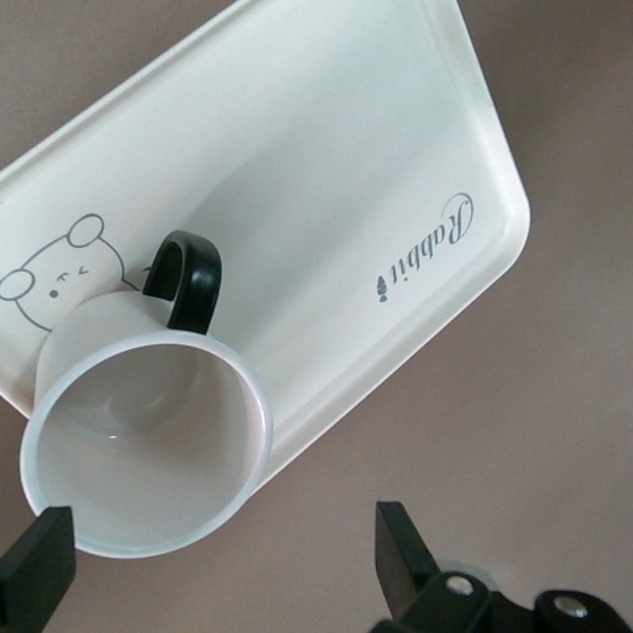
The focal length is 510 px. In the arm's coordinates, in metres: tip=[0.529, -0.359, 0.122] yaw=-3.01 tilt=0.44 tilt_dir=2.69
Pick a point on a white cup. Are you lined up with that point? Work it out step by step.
White cup: pixel (150, 422)
Where the gripper would land: (156, 370)
Offset right in the image ~ -0.006 m
Offset up in the image ~ -0.029 m
Image right, in the arm's axes = (cos(yaw), sin(yaw)) = (cos(-3.01), sin(-3.01)) = (-0.991, -0.131)
Image up, in the arm's axes = (-sin(yaw), cos(yaw)) = (0.131, -0.991)
Move = offset right * image right + offset up * image up = -0.006 * (-0.991, -0.131) + (-0.029) * (0.131, -0.991) = (0.002, 0.030) m
New position = tip + move = (0.529, -0.359) + (0.002, 0.030) = (0.531, -0.329) m
Distance to move = sqrt(0.002**2 + 0.030**2) = 0.030 m
Lined up (within 0.02 m)? 0.030 >= 0.02, so no
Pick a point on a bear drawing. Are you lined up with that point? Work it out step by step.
Bear drawing: pixel (56, 274)
Where the gripper would land: (156, 370)
Offset right in the image ~ -0.043 m
Offset up in the image ~ 0.057 m
Image right, in the arm's axes = (cos(yaw), sin(yaw)) = (cos(-3.01), sin(-3.01)) = (-0.991, -0.131)
Image up, in the arm's axes = (-sin(yaw), cos(yaw)) = (0.131, -0.991)
Move = offset right * image right + offset up * image up = -0.043 * (-0.991, -0.131) + 0.057 * (0.131, -0.991) = (0.050, -0.051) m
New position = tip + move = (0.529, -0.359) + (0.050, -0.051) = (0.579, -0.410) m
Distance to move = sqrt(0.050**2 + (-0.051)**2) = 0.071 m
Lined up (within 0.02 m)? 0.071 >= 0.02, so no
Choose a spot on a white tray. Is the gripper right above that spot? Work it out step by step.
White tray: pixel (361, 158)
Where the gripper would land: (156, 370)
Offset right in the image ~ 0.125 m
Offset up in the image ~ 0.107 m
Image right, in the arm's axes = (cos(yaw), sin(yaw)) = (cos(-3.01), sin(-3.01)) = (-0.991, -0.131)
Image up, in the arm's axes = (-sin(yaw), cos(yaw)) = (0.131, -0.991)
Move = offset right * image right + offset up * image up = 0.125 * (-0.991, -0.131) + 0.107 * (0.131, -0.991) = (-0.110, -0.122) m
New position = tip + move = (0.529, -0.359) + (-0.110, -0.122) = (0.419, -0.481) m
Distance to move = sqrt((-0.110)**2 + (-0.122)**2) = 0.164 m
Lined up (within 0.02 m)? 0.164 >= 0.02, so no
